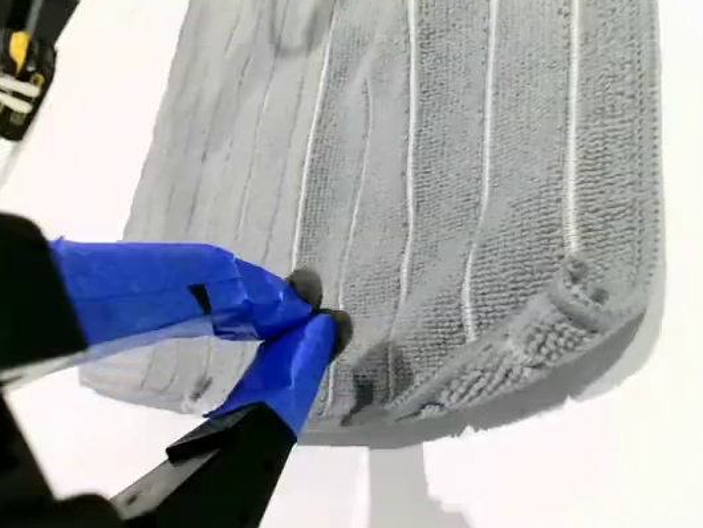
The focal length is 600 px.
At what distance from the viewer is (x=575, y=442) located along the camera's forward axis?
3.90 inches

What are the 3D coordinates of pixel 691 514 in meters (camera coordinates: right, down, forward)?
(0.049, 0.036, 0.085)

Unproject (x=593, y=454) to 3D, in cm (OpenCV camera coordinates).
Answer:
(3.9, 3.1, 9.7)

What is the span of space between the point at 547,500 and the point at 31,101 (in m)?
0.607

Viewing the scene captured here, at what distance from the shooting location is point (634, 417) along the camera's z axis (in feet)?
0.306

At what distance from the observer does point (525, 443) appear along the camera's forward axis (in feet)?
0.345

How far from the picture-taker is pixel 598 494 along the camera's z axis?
0.095 m

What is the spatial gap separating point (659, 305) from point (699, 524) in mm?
32

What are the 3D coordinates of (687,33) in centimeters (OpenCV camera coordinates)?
(5.7, -3.9, 9.9)

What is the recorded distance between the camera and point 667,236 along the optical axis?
9.5 cm

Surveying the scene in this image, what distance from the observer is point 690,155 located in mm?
95

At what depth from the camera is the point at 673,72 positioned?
10.0 centimetres

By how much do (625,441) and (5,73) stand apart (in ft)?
2.081

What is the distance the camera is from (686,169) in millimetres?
95

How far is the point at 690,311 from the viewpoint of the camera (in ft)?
0.296

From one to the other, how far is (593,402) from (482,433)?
0.022 meters

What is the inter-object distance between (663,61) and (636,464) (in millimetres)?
67
